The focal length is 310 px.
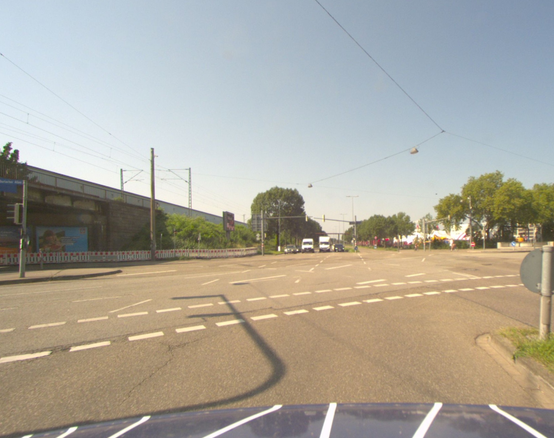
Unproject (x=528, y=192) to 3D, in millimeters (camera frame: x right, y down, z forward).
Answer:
(57115, -6366, 62031)

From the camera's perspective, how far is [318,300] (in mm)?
8448

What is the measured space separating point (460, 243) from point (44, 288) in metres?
69.1

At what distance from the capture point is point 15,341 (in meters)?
6.29

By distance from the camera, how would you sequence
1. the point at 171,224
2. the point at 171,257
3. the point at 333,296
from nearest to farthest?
the point at 333,296 < the point at 171,257 < the point at 171,224

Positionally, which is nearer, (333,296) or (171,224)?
(333,296)

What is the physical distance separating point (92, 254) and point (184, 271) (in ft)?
58.9

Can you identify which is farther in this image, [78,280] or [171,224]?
[171,224]

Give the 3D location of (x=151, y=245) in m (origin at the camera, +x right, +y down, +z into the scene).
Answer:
(-13.49, 3.19, 38.28)

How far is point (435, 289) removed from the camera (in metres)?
9.36

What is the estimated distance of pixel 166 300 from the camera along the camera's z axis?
9726 mm

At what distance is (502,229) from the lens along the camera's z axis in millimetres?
68757

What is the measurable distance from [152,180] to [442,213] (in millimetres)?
60091

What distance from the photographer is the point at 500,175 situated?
6184cm

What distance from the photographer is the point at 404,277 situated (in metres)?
12.9

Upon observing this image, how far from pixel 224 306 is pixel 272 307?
1.37 m

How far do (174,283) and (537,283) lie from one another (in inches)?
507

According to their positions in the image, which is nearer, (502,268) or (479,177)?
(502,268)

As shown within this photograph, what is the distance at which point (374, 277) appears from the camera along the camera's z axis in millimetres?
13242

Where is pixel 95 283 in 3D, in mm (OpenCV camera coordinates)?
(-7676, 2904, 15171)

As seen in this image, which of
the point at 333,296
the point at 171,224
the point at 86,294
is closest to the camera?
the point at 333,296

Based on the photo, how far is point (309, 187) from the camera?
1376 inches

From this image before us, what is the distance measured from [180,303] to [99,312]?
1.82 m
